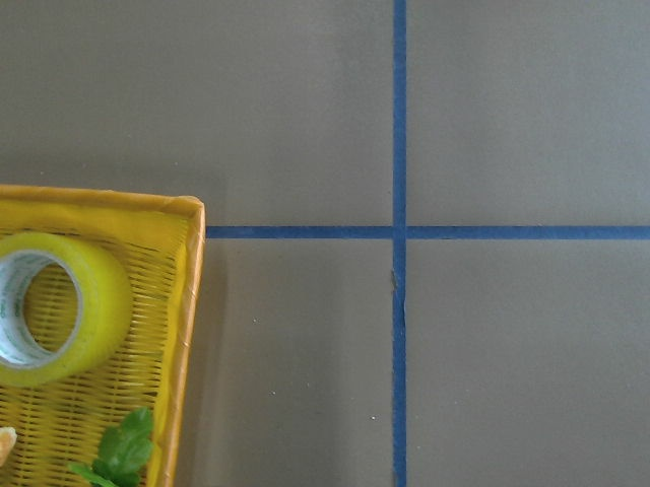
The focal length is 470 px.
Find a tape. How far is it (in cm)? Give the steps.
Position in the image: (100, 279)
Endpoints: (66, 237), (66, 376)
Apparent span = 376 - 237 = 139 px
True span ≈ 9.7 cm
Distance = focal length × true span / apparent span = 470 × 9.7 / 139 = 32.8 cm
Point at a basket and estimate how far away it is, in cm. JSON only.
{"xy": [154, 233], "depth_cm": 35.2}
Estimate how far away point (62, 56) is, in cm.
40.3
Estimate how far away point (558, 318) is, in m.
0.35
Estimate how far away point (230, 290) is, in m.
0.37
